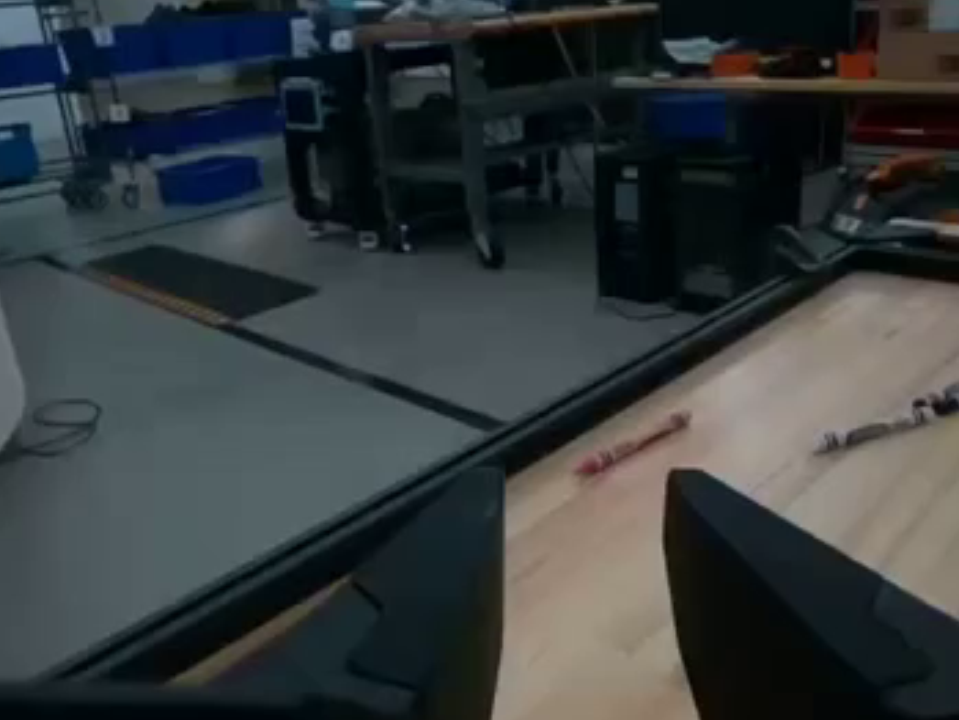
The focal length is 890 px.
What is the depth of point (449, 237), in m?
4.316
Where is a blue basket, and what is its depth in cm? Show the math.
Pixel: (215, 177)
Endpoints: (159, 186), (260, 174)
Apparent span = sqrt((260 - 159)**2 + (186 - 174)**2) = 102 px
Physical span ~ 54.2 cm
Depth = focal length * physical span / apparent span = 890 * 54.2 / 102 = 472.9 cm
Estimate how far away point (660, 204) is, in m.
3.149
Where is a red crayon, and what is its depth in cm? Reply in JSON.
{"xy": [674, 424], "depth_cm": 51.7}
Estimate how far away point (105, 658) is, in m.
0.346
